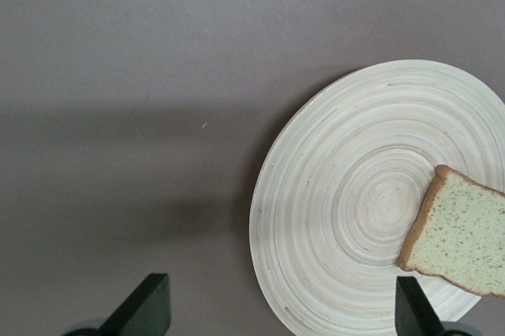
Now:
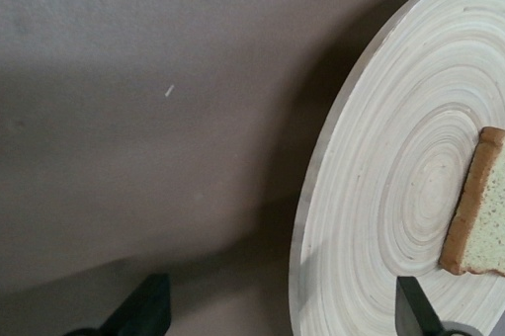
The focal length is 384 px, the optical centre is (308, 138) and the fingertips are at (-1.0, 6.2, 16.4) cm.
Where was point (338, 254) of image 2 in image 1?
[292, 226]
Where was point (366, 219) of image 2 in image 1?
[319, 211]
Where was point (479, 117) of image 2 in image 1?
[433, 156]
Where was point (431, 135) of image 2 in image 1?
[381, 165]
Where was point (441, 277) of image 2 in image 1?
[398, 272]
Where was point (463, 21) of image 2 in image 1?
[393, 91]
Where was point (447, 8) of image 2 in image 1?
[371, 84]
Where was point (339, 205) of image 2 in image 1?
[290, 195]
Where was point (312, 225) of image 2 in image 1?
[261, 200]
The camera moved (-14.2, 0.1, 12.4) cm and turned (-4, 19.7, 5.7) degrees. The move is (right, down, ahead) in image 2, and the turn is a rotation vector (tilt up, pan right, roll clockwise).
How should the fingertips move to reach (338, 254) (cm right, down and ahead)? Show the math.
Match in image 1: (292, 226)
Lens distortion: small
Without the rotation = (292, 226) rotated by (4, -19.7, -5.7) degrees = (162, 211)
Disparity in x = 162 − 338 = -176 px
Pixels from centre = 162 − 308 = -146 px
Depth = (focal length × move right − pixels from centre × move ahead) ÷ disparity = (384 × (-14.2) − (-146) × 12.4) ÷ (-176) = (-5452.8 − (-1810.4)) ÷ (-176) = -3642.4 ÷ (-176) = 20.7 cm
Right of the camera = (x − centre x) × depth ÷ focal length = (338 − 308) × 20.7 ÷ 384 = 1.6 cm
Down from the camera = (y − centre y) × depth ÷ focal length = (254 − 138) × 20.7 ÷ 384 = 6.3 cm
From the fingertips = (right, down, depth) − fingertips = (1.6, 6.3, 20.7) − (-1.0, 6.2, 16.4) = (2.6, 0.1, 4.3) cm
Between the fingers? no
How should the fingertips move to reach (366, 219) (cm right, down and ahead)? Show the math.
Match in image 1: (319, 211)
Lens distortion: small
Without the rotation = (319, 211) rotated by (4, -19.7, -5.7) degrees = (190, 191)
Disparity in x = 190 − 366 = -176 px
Pixels from centre = 190 − 308 = -118 px
Depth = (focal length × move right − pixels from centre × move ahead) ÷ disparity = (384 × (-14.2) − (-118) × 12.4) ÷ (-176) = (-5452.8 − (-1463.2)) ÷ (-176) = -3989.6 ÷ (-176) = 22.7 cm
Right of the camera = (x − centre x) × depth ÷ focal length = (366 − 308) × 22.7 ÷ 384 = 3.4 cm
Down from the camera = (y − centre y) × depth ÷ focal length = (219 − 138) × 22.7 ÷ 384 = 4.8 cm
From the fingertips = (right, down, depth) − fingertips = (3.4, 4.8, 22.7) − (-1.0, 6.2, 16.4) = (4.4, -1.4, 6.3) cm
Between the fingers? no
